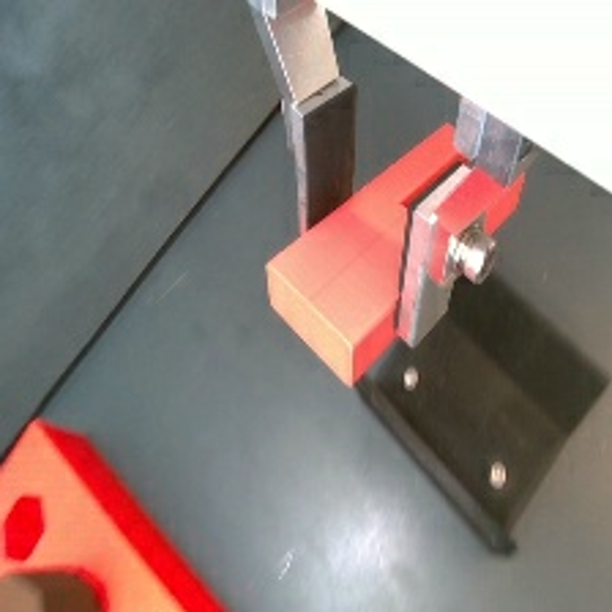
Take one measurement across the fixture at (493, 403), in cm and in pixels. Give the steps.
Physical size ~ 10.8 cm
Edges: (429, 473), (559, 333)
Size in pixels = sqrt((559 - 429)**2 + (473 - 333)**2) = 191 px
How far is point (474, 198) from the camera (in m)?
0.11
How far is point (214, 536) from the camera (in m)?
0.32
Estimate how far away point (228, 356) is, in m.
0.35
